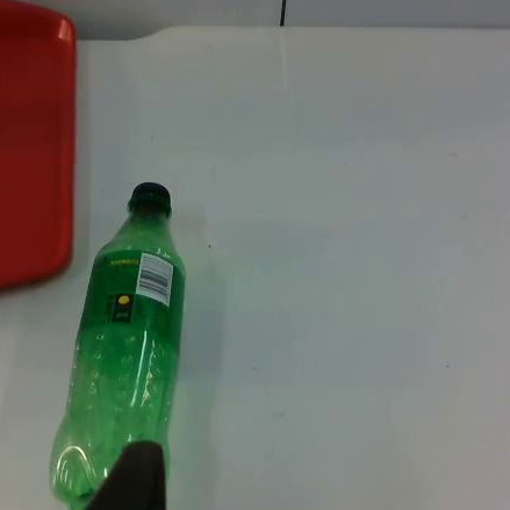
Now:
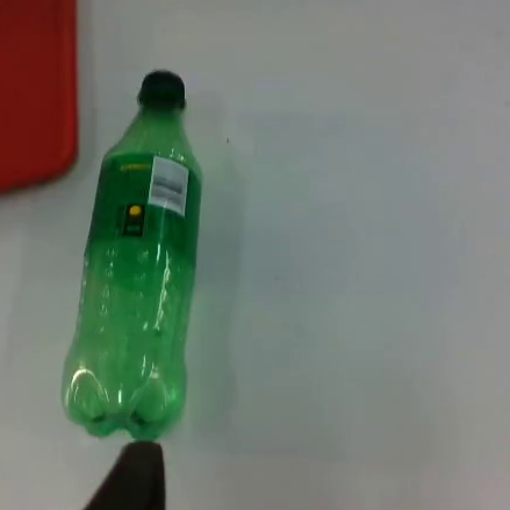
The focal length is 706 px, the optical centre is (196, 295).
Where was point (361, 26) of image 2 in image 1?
[330, 147]
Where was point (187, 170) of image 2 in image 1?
[172, 266]
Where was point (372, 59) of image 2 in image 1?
[340, 175]
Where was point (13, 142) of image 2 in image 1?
[13, 244]
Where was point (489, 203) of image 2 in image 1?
[451, 300]
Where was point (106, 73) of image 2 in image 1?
[100, 186]
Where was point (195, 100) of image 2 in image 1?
[180, 209]
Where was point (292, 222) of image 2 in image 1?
[270, 315]
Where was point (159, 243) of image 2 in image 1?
[146, 329]
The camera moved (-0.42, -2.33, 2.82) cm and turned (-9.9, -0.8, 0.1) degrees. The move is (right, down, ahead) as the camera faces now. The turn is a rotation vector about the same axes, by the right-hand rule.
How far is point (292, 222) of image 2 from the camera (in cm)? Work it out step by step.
Same point in image 1: (270, 315)
Lens distortion: small
Without the rotation = (270, 315) rotated by (9.9, 0.8, -0.1) degrees = (281, 192)
Parallax in y = 192 − 222 = -30 px
Pixels from centre = 192 − 295 = -103 px
Depth = (focal length × move down − pixels from centre × move ahead) ÷ parallax = (706 × (-2.33) − (-103) × 2.82) ÷ (-30) = (-1644.98 − (-290.46)) ÷ (-30) = -1354.52 ÷ (-30) = 45.2 cm
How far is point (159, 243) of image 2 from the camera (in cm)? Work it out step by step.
Same point in image 1: (146, 329)
Lens distortion: small
Without the rotation = (146, 329) rotated by (9.9, 0.8, -0.1) degrees = (156, 207)
Parallax in y = 207 − 243 = -36 px
Pixels from centre = 207 − 295 = -88 px
Depth = (focal length × move down − pixels from centre × move ahead) ÷ parallax = (706 × (-2.33) − (-88) × 2.82) ÷ (-36) = (-1644.98 − (-248.16)) ÷ (-36) = -1396.82 ÷ (-36) = 38.8 cm
